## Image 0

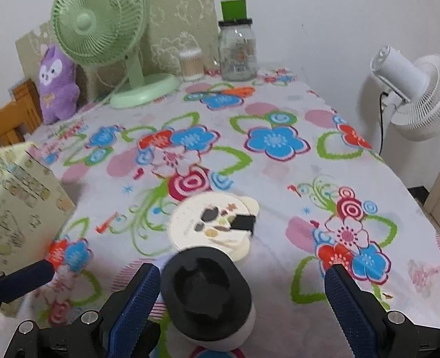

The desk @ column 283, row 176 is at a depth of 247 millimeters.
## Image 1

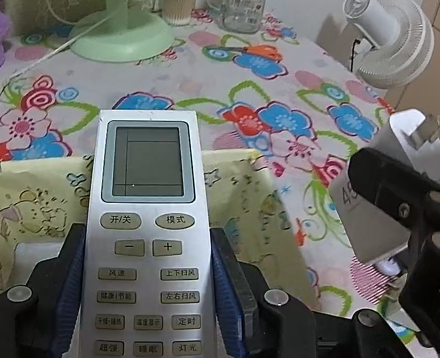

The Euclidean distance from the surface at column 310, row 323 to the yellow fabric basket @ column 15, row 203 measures 194 millimeters.
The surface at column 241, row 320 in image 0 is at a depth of 123 millimeters.
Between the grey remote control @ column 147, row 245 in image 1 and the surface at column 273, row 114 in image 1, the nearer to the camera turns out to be the grey remote control @ column 147, row 245 in image 1.
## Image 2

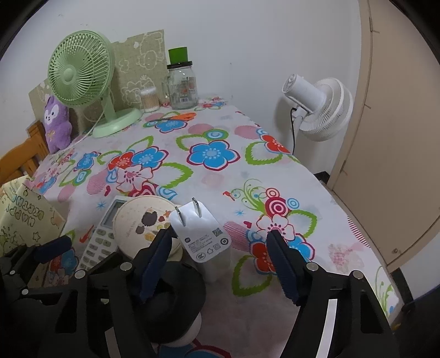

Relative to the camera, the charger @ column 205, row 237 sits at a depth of 103 millimeters.
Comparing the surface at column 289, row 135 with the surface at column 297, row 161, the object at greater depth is the surface at column 289, row 135.
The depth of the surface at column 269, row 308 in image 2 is 108 millimeters.
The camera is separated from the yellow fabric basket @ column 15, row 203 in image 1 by 185 millimeters.
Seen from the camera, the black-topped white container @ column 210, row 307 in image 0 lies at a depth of 124 millimeters.
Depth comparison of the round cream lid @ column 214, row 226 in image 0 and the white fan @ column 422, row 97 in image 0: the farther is the white fan.
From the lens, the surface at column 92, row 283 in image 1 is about 95 millimeters away.
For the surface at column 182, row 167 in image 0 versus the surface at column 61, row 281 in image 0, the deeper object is the surface at column 182, row 167 in image 0.
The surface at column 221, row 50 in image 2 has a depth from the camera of 453 millimeters.
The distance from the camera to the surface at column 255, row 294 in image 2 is 118 millimeters.
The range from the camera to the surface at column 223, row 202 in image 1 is 233 millimeters.
